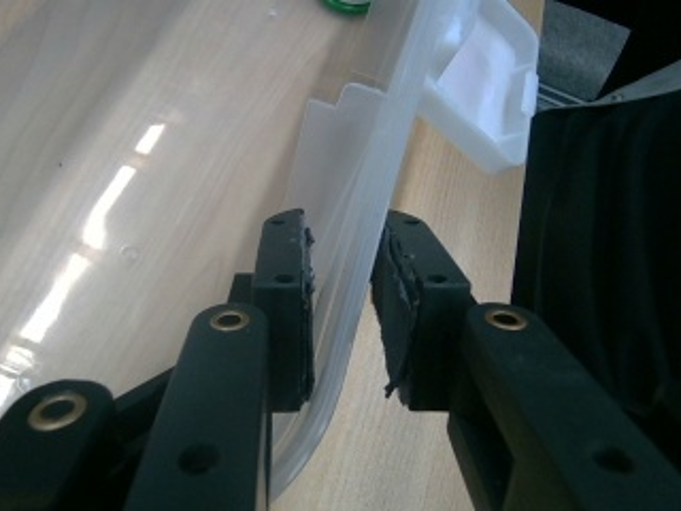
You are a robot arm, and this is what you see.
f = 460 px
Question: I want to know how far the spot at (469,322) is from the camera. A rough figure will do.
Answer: 3 inches

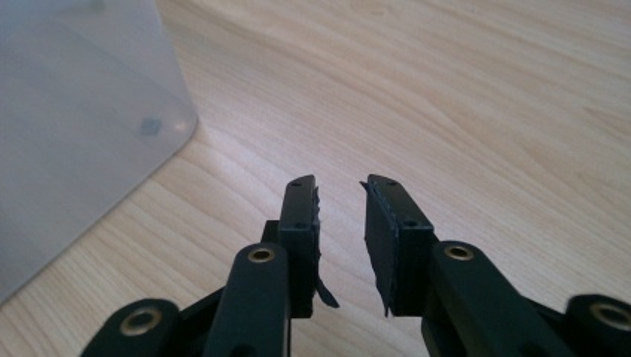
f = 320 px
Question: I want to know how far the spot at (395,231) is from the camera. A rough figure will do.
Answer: 3 inches

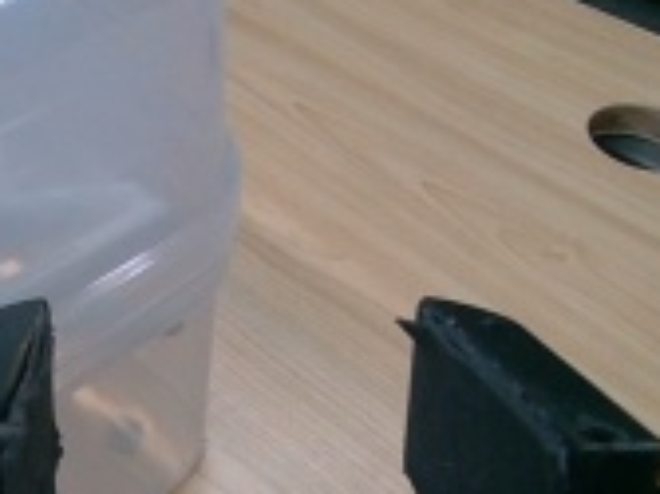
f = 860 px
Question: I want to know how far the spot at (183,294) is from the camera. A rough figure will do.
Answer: 8 inches

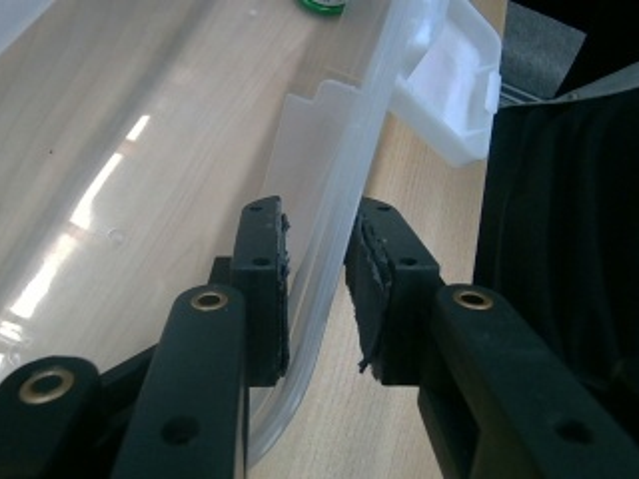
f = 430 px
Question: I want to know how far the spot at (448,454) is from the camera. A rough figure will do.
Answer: 3 inches

